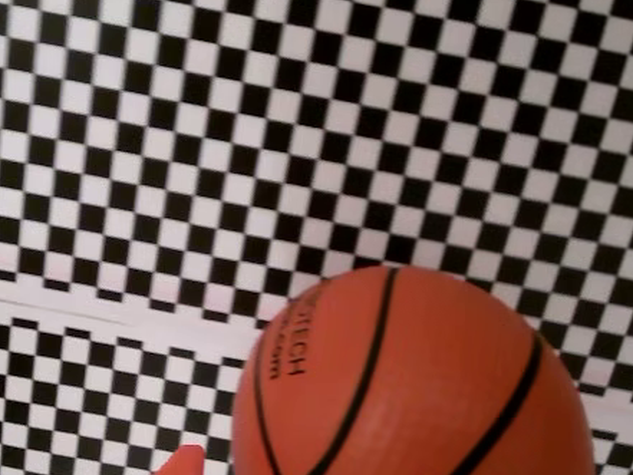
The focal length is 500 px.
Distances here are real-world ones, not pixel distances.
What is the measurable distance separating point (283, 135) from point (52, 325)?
0.075 m

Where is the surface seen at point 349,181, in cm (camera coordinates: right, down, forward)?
(0.8, -1.3, 11.6)

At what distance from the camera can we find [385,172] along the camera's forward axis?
116 millimetres

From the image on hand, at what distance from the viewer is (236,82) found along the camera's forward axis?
0.109 metres

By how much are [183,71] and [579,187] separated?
9.3 centimetres

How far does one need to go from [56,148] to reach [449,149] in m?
0.090

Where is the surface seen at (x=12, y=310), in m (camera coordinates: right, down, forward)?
(-0.077, 0.019, 0.120)

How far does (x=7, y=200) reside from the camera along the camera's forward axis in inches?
4.43

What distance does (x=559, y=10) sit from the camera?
0.109 meters

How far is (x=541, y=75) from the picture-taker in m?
0.112

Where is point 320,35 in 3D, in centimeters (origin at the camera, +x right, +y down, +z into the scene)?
(0.1, -4.4, 10.7)

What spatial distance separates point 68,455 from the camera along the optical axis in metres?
0.131

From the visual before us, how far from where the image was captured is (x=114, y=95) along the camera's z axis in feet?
0.354

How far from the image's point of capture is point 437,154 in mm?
115

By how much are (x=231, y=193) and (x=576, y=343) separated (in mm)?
91

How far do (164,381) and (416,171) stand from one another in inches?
3.22

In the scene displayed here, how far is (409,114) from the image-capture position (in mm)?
113
